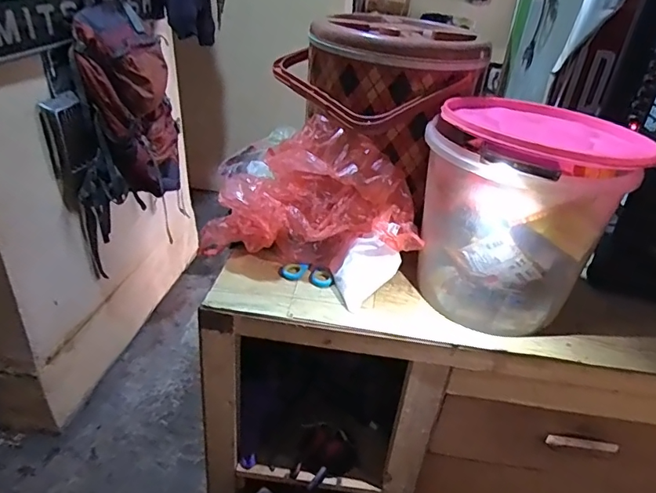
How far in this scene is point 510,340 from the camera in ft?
2.068

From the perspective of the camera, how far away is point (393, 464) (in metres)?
0.763

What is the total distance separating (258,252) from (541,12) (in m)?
1.051

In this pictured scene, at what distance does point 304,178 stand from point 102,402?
4.745ft

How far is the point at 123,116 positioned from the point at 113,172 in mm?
171

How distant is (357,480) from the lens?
81.4cm

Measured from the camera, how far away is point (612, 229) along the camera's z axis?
0.709 m

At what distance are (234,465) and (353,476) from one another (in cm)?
19.7

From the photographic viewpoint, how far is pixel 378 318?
64.9cm

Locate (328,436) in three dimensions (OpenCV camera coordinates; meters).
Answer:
(0.002, 0.316, 0.823)

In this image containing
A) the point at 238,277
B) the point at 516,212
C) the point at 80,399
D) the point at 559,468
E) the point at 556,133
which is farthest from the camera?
the point at 80,399

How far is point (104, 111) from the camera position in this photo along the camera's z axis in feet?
4.883

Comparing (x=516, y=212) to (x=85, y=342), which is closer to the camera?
(x=516, y=212)

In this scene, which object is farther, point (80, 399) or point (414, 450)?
point (80, 399)

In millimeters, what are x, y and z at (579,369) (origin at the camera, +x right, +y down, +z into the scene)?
(319, 155, 609)

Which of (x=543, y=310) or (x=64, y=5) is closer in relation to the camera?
(x=543, y=310)

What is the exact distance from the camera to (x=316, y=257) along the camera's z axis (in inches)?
28.47

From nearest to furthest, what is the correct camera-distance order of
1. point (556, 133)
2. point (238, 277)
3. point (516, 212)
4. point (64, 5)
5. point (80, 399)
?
1. point (516, 212)
2. point (556, 133)
3. point (238, 277)
4. point (64, 5)
5. point (80, 399)

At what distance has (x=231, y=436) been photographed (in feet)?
2.508

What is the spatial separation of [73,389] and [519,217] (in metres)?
1.684

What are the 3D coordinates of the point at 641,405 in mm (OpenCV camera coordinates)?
(400, 202, 608)

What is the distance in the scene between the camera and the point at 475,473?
81.4cm

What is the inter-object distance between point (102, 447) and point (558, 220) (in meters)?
1.632
